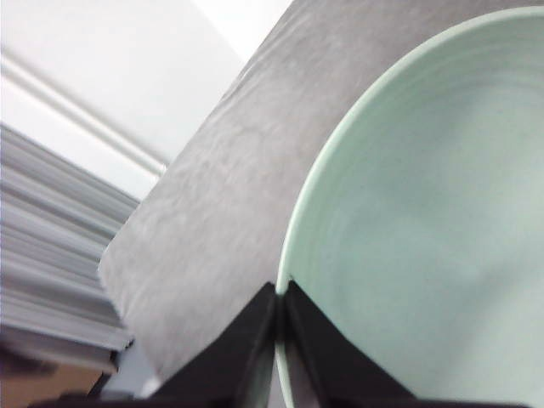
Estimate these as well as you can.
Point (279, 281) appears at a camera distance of 4.4 inches.
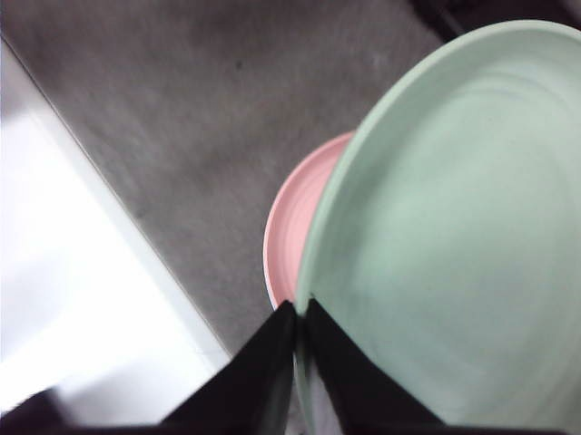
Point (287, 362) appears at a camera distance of 3.9 inches.
